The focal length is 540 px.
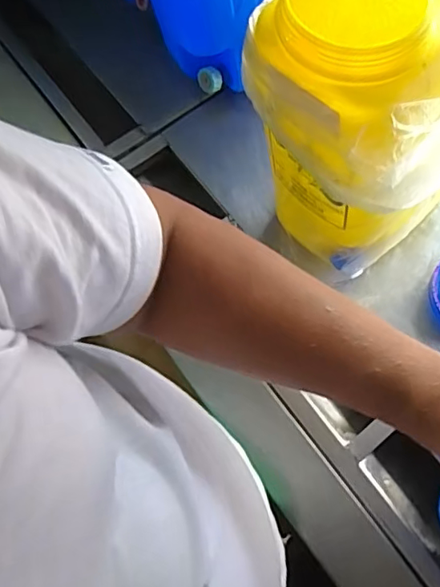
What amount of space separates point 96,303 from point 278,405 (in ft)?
1.44

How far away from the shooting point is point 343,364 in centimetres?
31.6

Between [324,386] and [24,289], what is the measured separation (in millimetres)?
180

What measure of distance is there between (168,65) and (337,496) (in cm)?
82.8

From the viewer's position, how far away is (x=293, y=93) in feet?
1.36

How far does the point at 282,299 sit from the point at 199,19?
0.53 m

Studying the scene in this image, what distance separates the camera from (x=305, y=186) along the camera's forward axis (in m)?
0.54

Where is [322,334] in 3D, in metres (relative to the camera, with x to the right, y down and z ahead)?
(0.064, 0.022, 0.320)

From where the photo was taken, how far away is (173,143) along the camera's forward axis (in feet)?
2.74

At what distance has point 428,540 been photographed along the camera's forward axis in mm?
653

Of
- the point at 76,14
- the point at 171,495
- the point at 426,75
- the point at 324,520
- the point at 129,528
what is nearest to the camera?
the point at 129,528

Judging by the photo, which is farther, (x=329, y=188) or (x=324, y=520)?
(x=324, y=520)

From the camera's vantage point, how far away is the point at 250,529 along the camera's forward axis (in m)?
0.35

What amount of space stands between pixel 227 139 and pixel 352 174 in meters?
0.44

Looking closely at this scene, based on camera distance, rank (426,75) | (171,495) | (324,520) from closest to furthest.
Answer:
1. (171,495)
2. (426,75)
3. (324,520)

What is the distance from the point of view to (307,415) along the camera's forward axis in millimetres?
677

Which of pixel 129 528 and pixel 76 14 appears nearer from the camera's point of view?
pixel 129 528

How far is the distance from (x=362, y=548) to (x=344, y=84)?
0.52 metres

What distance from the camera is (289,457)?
677 millimetres

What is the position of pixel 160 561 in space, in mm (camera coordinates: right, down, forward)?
(-24, 128, 293)

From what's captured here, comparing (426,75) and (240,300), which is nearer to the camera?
(240,300)

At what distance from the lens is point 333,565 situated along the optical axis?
2.109ft

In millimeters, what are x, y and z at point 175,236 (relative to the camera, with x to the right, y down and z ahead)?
(-23, -37, 328)
